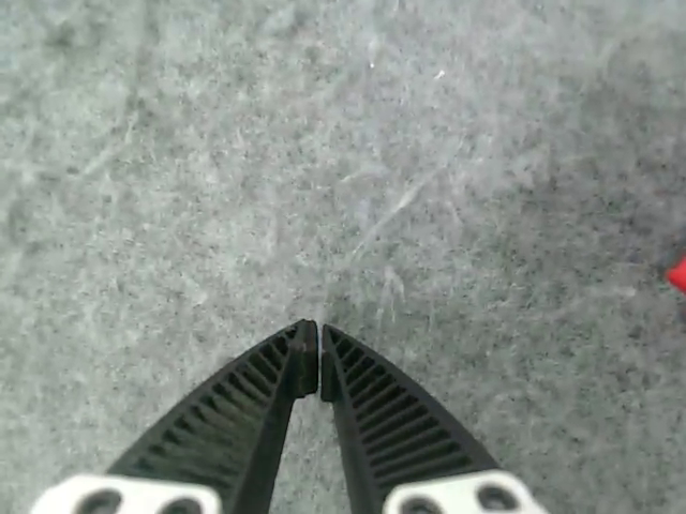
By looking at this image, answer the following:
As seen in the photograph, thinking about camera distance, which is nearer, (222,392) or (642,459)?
(222,392)

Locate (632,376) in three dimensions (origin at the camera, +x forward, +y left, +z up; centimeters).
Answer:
(13.8, -8.0, -3.4)

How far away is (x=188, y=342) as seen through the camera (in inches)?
5.40

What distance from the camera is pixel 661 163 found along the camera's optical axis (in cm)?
14.4

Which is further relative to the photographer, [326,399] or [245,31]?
[245,31]

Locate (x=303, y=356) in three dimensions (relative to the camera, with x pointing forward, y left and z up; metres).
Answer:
(0.120, 0.012, -0.025)

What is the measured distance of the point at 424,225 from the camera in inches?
5.55

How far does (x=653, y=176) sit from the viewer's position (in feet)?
0.47

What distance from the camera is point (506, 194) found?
0.14 meters

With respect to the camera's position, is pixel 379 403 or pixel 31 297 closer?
pixel 379 403

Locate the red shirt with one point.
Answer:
[675, 276]

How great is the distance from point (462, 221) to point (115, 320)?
10.3 cm

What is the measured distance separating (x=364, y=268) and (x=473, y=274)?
1.24 inches

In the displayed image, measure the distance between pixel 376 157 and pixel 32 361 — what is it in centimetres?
11.4

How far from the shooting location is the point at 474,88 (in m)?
0.14

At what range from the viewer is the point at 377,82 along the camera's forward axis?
14.4cm

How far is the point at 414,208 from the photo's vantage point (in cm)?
14.1

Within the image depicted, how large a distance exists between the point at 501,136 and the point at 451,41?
33mm
